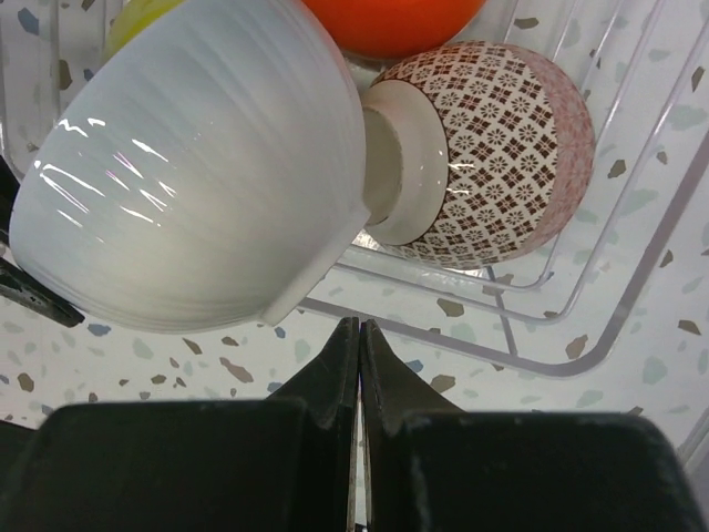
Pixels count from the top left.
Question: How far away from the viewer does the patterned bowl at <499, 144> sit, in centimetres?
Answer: Its depth is about 17.5 cm.

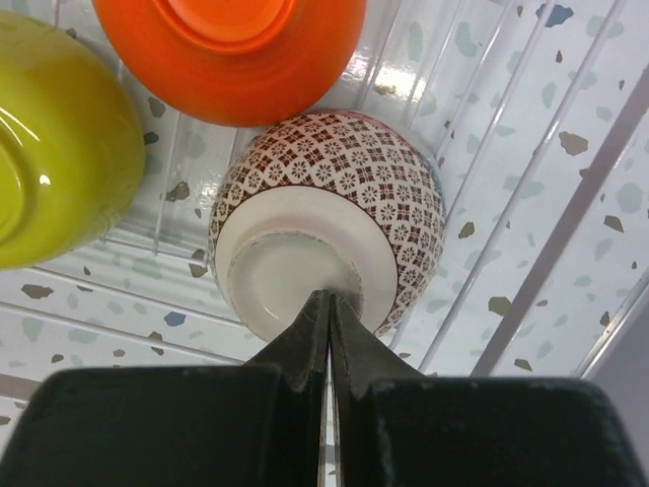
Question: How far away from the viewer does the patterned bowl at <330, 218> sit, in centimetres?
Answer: Its depth is about 13.9 cm.

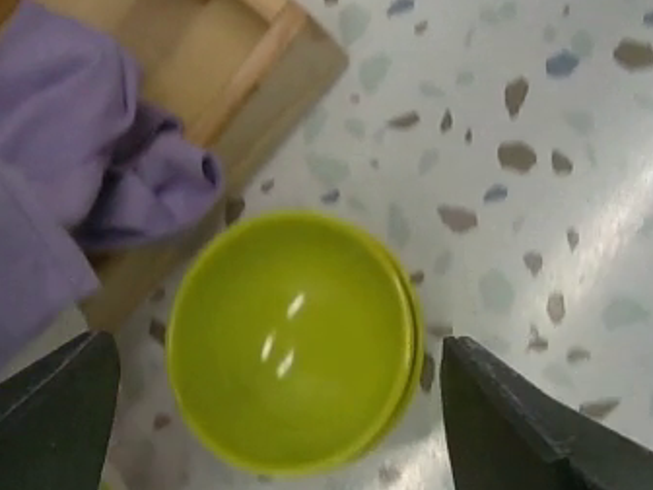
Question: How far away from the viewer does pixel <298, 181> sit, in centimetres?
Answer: Its depth is about 40.6 cm.

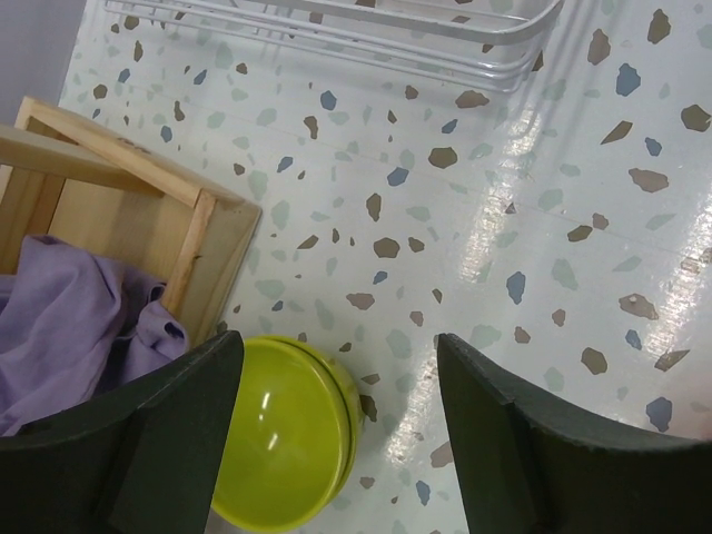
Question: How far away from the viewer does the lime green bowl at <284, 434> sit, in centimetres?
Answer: Its depth is about 29.5 cm.

